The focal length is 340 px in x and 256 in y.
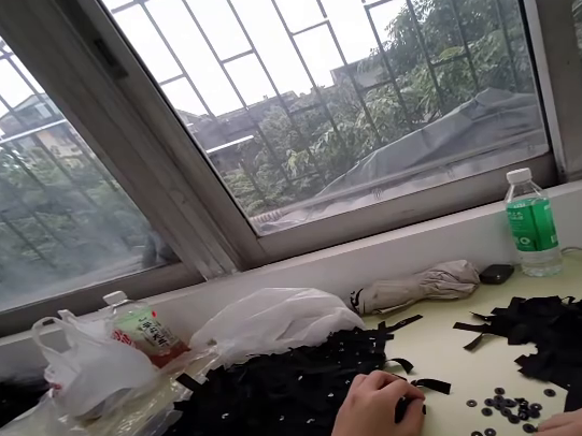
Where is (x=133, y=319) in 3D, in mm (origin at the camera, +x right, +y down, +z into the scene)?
(-270, 243, 634)

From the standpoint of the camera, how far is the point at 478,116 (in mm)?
790

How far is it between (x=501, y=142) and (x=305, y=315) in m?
0.663

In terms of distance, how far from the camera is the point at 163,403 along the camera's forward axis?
1.595 ft

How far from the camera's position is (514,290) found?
473 mm

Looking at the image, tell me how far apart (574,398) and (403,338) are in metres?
0.236

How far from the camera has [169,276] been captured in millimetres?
839

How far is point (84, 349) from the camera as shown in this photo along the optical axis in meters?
0.558

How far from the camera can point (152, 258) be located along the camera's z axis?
2.946 ft

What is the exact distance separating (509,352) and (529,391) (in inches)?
2.89

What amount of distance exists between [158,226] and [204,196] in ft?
0.409

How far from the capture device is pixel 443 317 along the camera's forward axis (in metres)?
0.475

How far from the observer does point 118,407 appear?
507 millimetres

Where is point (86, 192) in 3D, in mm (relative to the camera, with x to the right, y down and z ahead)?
(-4086, -565, 8321)

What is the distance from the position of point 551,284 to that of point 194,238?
0.661 m

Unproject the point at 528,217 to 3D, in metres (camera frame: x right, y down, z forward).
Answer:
(0.359, -0.002, 0.472)

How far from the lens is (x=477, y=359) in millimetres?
351
